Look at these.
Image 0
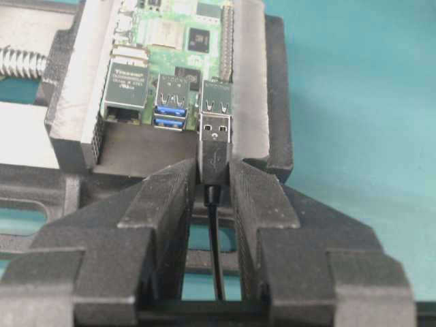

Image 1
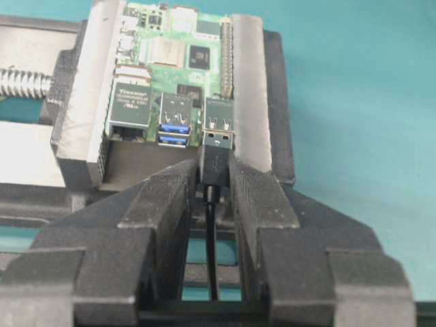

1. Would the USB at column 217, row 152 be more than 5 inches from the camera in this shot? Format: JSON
{"value": true}
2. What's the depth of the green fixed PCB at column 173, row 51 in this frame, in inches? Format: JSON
{"value_in": 9}
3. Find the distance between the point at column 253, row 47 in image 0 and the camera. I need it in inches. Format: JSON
{"value_in": 9}
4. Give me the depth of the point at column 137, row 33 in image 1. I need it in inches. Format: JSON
{"value_in": 9}
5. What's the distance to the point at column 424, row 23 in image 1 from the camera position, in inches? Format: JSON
{"value_in": 14}
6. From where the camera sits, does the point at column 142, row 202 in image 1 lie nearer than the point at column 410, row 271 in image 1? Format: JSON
{"value": true}
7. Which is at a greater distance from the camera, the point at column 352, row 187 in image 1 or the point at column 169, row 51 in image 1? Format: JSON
{"value": "point at column 352, row 187 in image 1"}
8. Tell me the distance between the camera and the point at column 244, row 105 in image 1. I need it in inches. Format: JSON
{"value_in": 8}
